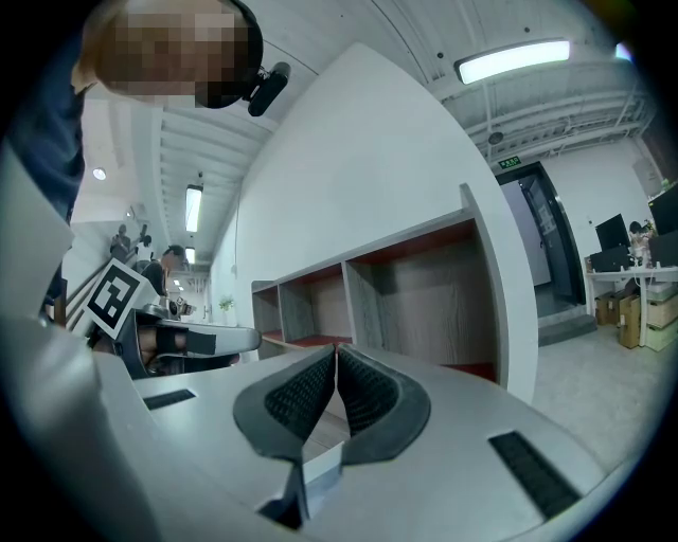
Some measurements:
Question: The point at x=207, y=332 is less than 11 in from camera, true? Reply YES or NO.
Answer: YES

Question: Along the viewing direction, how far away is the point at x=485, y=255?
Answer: 6.9 in

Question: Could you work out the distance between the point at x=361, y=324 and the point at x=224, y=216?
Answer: 120.5 in

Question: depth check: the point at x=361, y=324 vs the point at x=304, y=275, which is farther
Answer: the point at x=304, y=275

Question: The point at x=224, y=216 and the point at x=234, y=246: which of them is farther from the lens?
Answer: the point at x=224, y=216

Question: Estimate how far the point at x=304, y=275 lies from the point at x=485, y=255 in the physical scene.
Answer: 15.9 in

